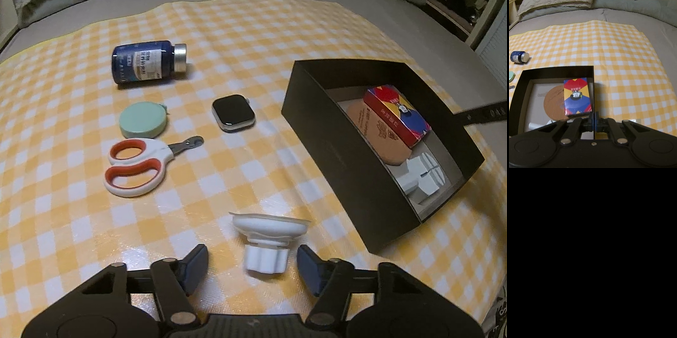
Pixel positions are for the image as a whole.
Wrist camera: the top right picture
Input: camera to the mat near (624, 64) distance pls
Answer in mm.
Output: approx. 303 mm
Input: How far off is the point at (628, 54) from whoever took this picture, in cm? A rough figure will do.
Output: approx. 33 cm
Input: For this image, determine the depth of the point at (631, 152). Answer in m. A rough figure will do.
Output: approx. 0.04 m
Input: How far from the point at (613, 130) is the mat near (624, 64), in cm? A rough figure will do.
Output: approx. 27 cm
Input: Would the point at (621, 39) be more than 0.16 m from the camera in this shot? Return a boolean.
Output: true
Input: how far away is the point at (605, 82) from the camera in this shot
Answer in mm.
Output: approx. 268 mm
